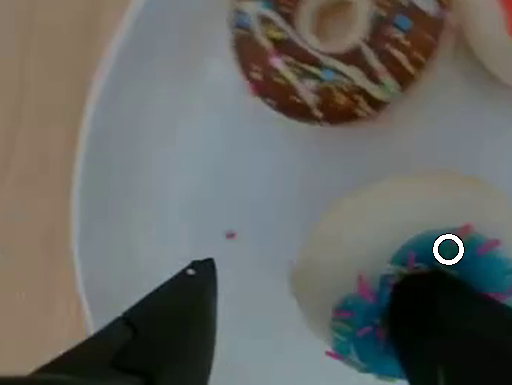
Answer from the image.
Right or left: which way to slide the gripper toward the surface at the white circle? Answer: Right.
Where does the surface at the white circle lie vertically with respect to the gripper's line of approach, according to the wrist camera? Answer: Up 15 millimetres.
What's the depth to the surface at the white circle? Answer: 87 millimetres.
